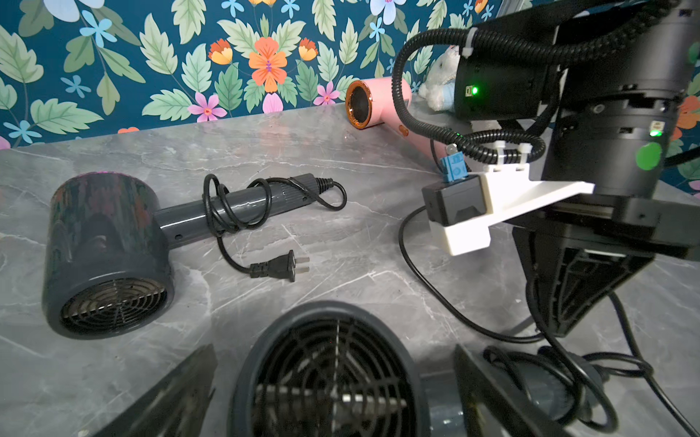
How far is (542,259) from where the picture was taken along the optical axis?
0.597ft

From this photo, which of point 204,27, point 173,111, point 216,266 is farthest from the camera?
point 173,111

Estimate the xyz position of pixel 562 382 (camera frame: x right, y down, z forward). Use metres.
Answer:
(0.144, 0.098, 0.156)

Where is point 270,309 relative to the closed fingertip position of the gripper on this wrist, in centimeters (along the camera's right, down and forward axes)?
(-6.0, 2.4, 12.1)

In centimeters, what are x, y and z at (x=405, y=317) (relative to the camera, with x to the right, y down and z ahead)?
(6.1, 8.3, 22.1)

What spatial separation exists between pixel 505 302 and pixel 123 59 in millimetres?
578

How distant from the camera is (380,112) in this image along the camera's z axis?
1.419ft

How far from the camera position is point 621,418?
183mm

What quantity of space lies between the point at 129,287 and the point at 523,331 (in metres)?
0.321

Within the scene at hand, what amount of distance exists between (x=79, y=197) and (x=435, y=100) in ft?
1.821

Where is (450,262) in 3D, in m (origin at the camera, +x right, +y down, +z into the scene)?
(0.123, 0.044, 0.268)

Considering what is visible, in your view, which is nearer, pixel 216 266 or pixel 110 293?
pixel 110 293

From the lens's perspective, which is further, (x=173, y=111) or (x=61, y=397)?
(x=173, y=111)

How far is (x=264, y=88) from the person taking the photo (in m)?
0.467

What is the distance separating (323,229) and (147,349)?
18.1 cm

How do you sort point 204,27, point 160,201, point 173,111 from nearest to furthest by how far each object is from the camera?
1. point 160,201
2. point 204,27
3. point 173,111

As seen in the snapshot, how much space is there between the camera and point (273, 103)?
0.490m

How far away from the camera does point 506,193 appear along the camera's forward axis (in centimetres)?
16.2

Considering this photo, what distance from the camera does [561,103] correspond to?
175mm

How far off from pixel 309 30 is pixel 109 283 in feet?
1.555

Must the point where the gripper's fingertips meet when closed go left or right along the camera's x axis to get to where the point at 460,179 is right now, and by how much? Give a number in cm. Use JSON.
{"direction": "right", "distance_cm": 8.4}

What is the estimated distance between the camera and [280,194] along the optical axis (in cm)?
26.6

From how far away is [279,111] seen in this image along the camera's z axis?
0.493m

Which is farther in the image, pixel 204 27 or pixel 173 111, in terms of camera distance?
pixel 173 111

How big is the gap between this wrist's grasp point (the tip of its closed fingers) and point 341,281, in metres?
0.146

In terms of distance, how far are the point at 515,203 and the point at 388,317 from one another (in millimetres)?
131

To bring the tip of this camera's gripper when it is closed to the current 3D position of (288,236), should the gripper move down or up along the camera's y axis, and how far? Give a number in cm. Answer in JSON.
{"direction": "up", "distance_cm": 3.3}
